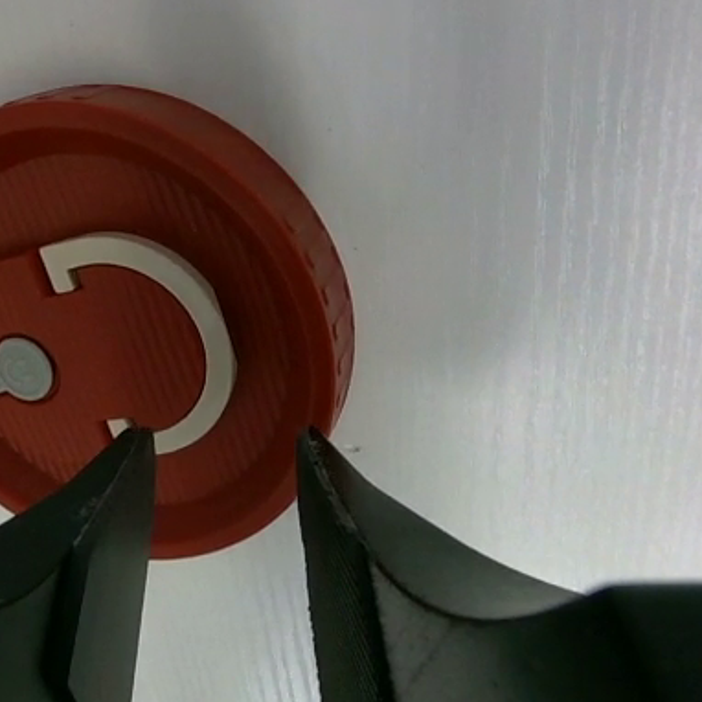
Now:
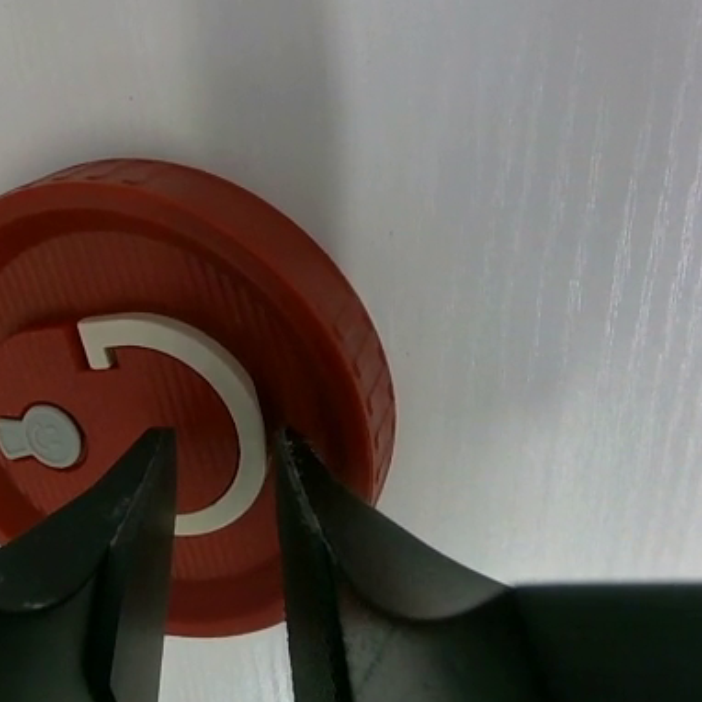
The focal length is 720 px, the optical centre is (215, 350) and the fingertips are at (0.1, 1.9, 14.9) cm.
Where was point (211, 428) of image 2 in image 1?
[178, 342]
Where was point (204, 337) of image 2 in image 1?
[168, 251]
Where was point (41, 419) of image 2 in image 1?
[12, 353]
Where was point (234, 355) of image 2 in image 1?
[195, 267]
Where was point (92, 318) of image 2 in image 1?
[55, 243]
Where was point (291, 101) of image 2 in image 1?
[227, 16]
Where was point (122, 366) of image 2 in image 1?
[86, 287]
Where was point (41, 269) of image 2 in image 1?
[2, 198]
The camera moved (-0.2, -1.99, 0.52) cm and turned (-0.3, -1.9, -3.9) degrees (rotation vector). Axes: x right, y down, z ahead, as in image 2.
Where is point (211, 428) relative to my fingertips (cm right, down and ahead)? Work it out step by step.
In image 1: (178, 342)
Lens distortion: small
Corrected for the turn = (178, 342) rotated by (0.3, 1.9, 3.9) degrees = (203, 337)
Shift in y = 337 - 428 = -91 px
Pixels from centre = 337 - 350 = -13 px
Depth = (focal length · move down - pixels from centre · move ahead) / shift = (720 · (-1.99) - (-13) · 0.52) / (-91) = (-1432.8 - (-6.76)) / (-91) = -1426.04 / (-91) = 15.7 cm
Right of the camera = (x - centre x) · depth / focal length = (211 - 215) · 15.7 / 720 = -0.1 cm
Down from the camera = (y - centre y) · depth / focal length = (428 - 350) · 15.7 / 720 = 1.7 cm
From the fingertips = (right, down, depth) - fingertips = (-0.1, 1.7, 15.7) - (0.1, 1.9, 14.9) = (-0.2, -0.2, 0.8) cm
Between the fingers? maybe
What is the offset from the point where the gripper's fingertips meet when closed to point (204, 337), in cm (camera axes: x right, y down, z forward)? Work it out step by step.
In image 1: (168, 251)
Lens distortion: small
Corrected for the turn = (168, 251) rotated by (0.3, 1.9, 3.9) degrees = (199, 245)
Shift in y = 245 - 337 = -92 px
Pixels from centre = 245 - 350 = -105 px
Depth = (focal length · move down - pixels from centre · move ahead) / shift = (720 · (-1.99) - (-105) · 0.52) / (-92) = (-1432.8 - (-54.6)) / (-92) = -1378.2 / (-92) = 15.0 cm
Right of the camera = (x - centre x) · depth / focal length = (204 - 215) · 15.0 / 720 = -0.2 cm
Down from the camera = (y - centre y) · depth / focal length = (337 - 350) · 15.0 / 720 = -0.3 cm
From the fingertips = (right, down, depth) - fingertips = (-0.2, -0.3, 15.0) - (0.1, 1.9, 14.9) = (-0.3, -2.2, 0.1) cm
Between the fingers? no
